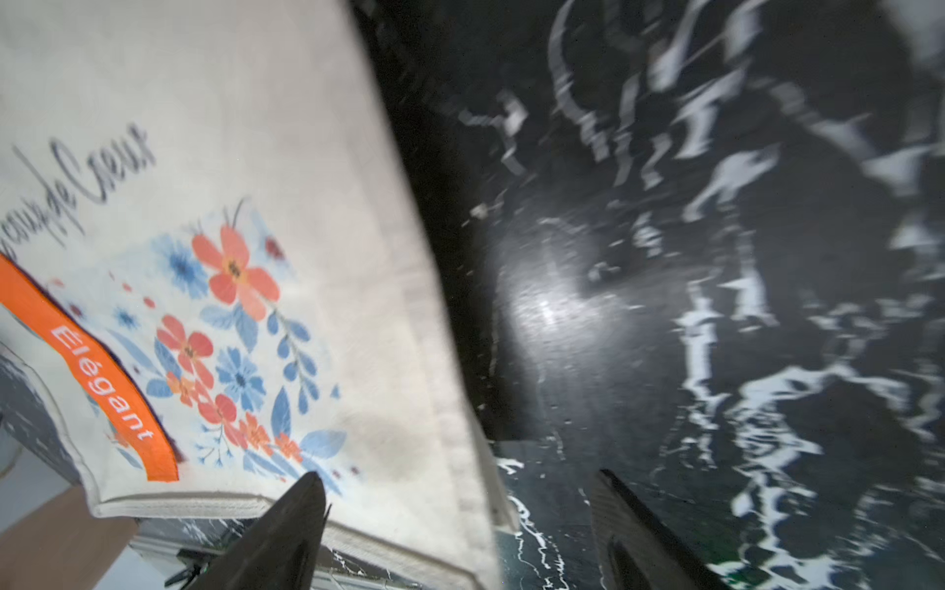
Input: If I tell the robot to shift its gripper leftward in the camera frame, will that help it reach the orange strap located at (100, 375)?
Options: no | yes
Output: yes
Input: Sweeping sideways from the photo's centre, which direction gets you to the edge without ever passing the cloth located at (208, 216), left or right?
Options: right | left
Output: right
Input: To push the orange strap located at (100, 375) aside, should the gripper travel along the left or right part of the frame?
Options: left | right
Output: left
